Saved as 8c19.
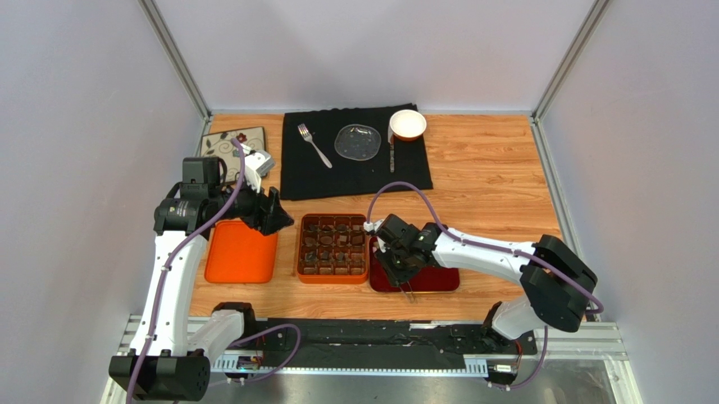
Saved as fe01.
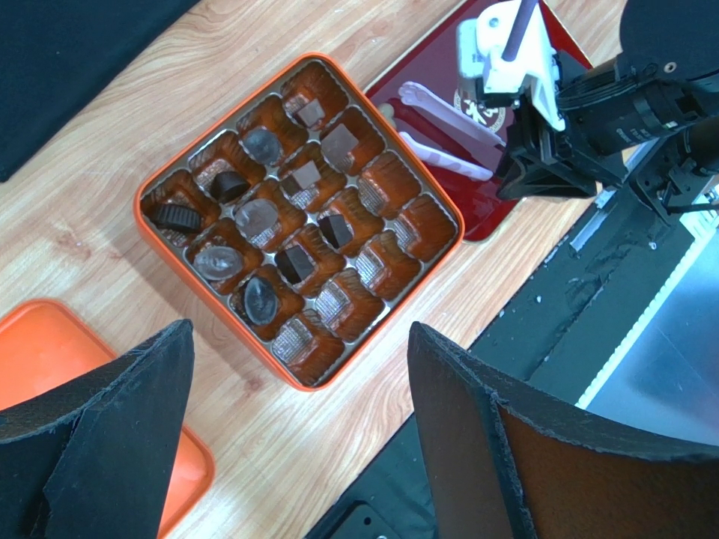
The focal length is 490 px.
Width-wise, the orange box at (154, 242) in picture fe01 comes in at 18.8 cm.
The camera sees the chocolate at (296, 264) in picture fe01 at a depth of 36.0 cm.
